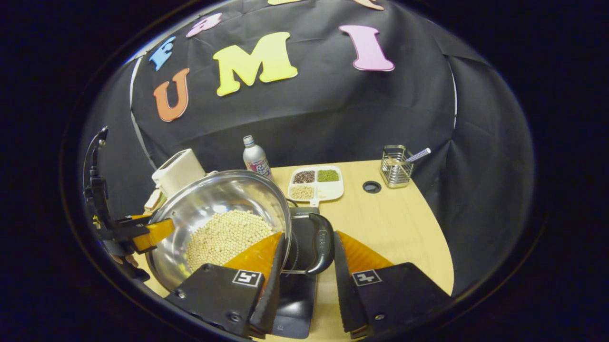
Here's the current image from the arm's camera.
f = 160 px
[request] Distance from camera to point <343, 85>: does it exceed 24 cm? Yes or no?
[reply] yes
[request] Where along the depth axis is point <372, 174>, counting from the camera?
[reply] 46.5 cm
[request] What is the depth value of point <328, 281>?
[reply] 20.2 cm
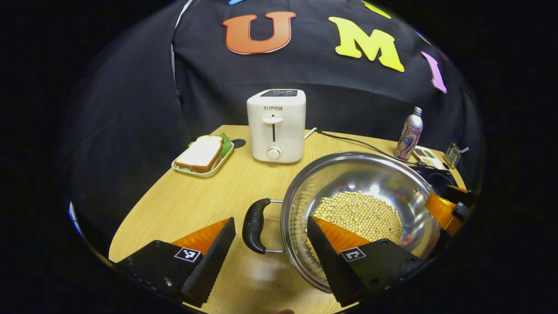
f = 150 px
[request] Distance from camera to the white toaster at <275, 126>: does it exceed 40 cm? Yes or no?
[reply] no
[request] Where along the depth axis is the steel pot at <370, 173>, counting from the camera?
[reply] 22.7 cm
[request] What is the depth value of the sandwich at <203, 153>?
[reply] 28.9 cm
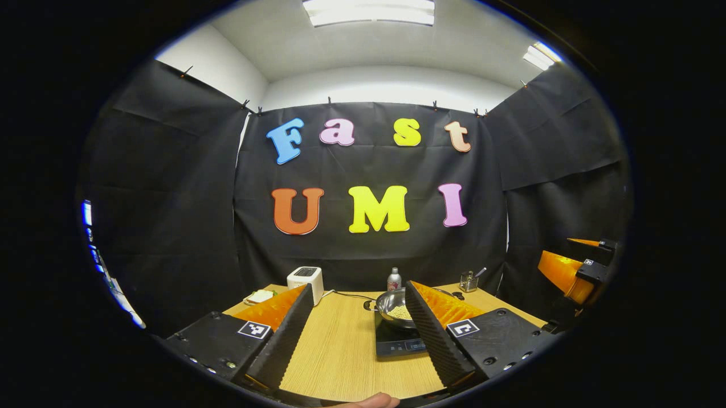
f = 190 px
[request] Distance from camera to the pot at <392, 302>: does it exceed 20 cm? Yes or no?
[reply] yes
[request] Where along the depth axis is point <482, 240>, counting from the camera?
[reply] 89.7 cm
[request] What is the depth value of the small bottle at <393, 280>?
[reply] 68.8 cm
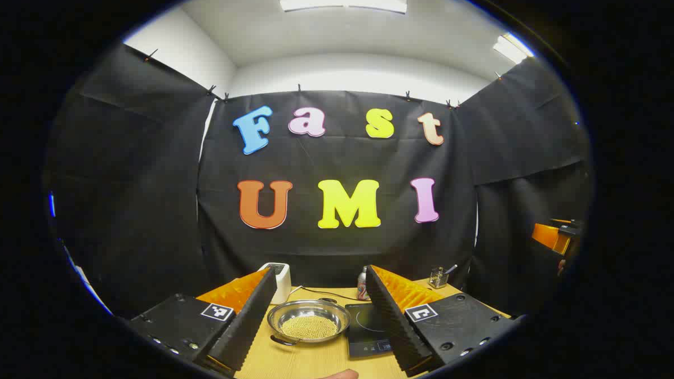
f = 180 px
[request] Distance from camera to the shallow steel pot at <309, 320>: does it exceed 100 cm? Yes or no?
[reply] no
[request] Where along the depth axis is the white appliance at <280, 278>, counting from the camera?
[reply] 59.3 cm
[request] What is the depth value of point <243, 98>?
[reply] 104.8 cm
